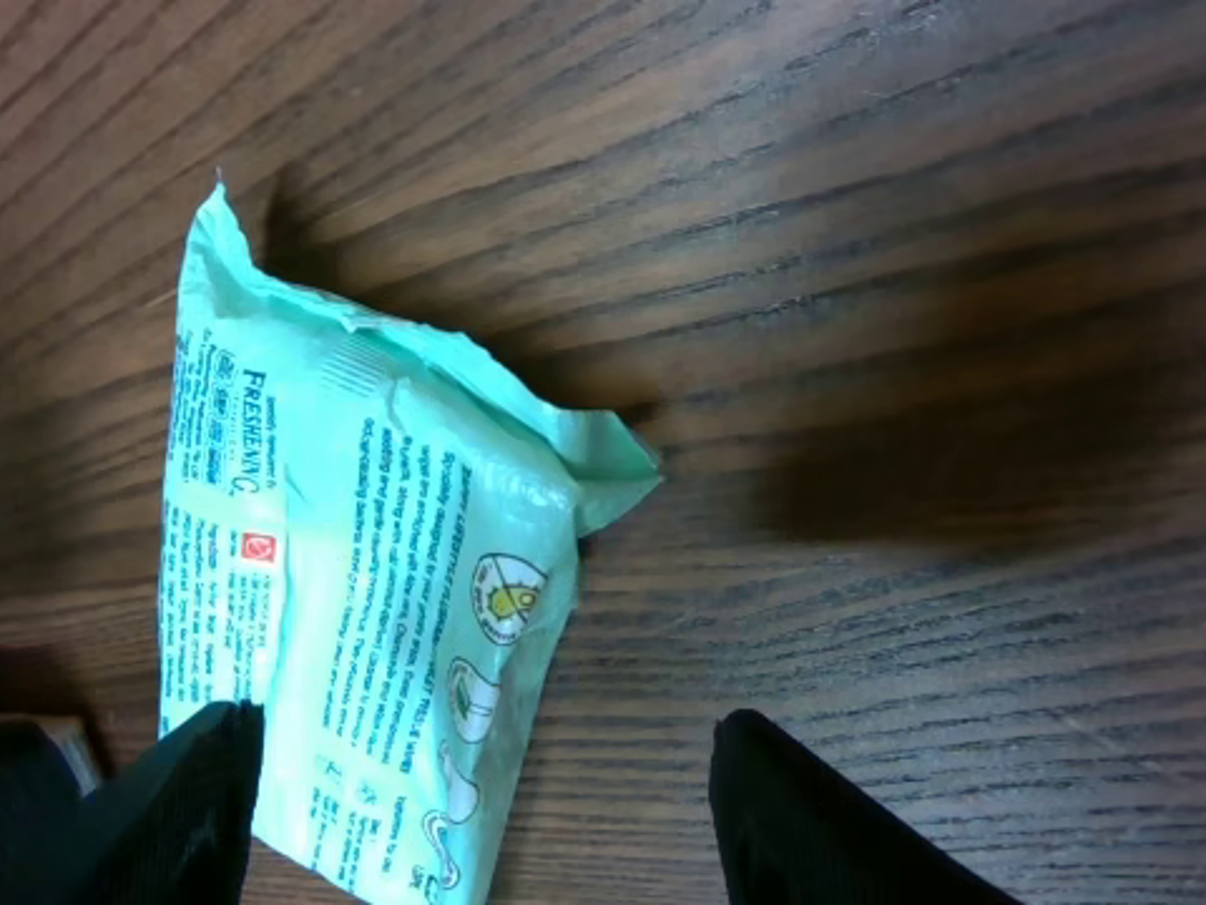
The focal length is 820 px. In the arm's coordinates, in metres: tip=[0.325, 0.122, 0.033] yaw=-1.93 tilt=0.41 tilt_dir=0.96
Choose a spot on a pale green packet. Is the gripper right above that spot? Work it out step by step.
Pale green packet: at (388, 491)
Where the gripper would land: (557, 643)
Error right in the picture ≈ -0.022 m
Error up in the picture ≈ 0.024 m
Picture right, in the arm's axes = (cos(yaw), sin(yaw)) = (cos(-1.93), sin(-1.93)) = (-0.352, -0.936)
Picture up, in the arm's axes = (-sin(yaw), cos(yaw)) = (0.936, -0.352)
Move = error right · picture right + error up · picture up = -0.022 · (-0.352, -0.936) + 0.024 · (0.936, -0.352) = (0.030, 0.012) m
Goal = tip + move = (0.325, 0.122) + (0.030, 0.012) = (0.355, 0.134) m
Distance to move = √(0.030² + 0.012²) = 0.032 m
Lined up (within 0.02 m)? 0.032 ≥ 0.02, so no
